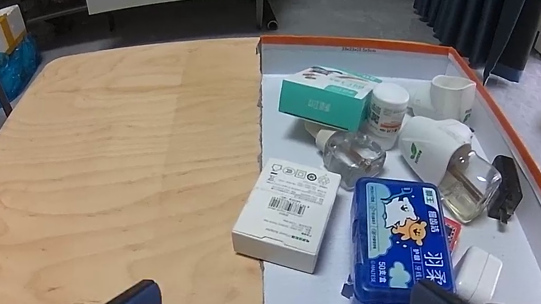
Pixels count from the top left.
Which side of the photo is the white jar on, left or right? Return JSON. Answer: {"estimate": "right"}
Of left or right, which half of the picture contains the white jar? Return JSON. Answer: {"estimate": "right"}
